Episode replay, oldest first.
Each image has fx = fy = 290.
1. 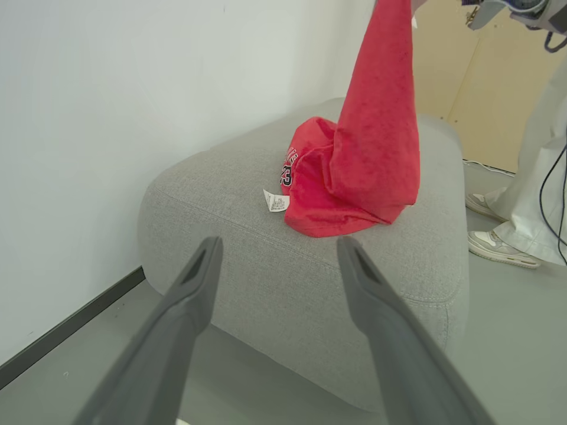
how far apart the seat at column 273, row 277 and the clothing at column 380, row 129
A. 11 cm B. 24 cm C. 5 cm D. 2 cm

B

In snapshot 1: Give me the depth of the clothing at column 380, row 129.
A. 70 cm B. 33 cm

B

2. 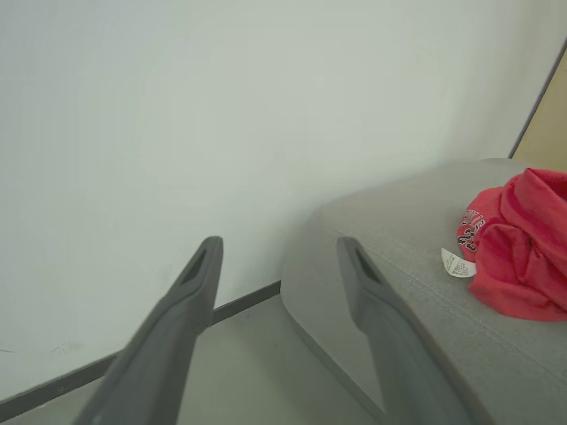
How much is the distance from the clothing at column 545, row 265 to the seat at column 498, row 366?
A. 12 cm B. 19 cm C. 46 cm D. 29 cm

A

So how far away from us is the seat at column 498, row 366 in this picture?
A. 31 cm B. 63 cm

A

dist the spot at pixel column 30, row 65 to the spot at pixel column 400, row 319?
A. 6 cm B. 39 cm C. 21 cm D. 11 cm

B

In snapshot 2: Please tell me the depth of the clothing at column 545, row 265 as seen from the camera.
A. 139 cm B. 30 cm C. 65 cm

B

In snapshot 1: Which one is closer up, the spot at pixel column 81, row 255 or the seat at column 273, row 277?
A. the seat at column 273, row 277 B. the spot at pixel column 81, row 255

A

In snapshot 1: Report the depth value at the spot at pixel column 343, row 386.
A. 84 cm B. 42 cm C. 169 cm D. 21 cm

B

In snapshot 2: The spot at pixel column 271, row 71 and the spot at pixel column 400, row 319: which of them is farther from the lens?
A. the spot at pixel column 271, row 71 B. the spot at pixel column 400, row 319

A

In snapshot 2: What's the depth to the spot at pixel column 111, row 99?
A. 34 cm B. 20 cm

A

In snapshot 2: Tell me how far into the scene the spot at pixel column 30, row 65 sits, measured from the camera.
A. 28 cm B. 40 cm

A

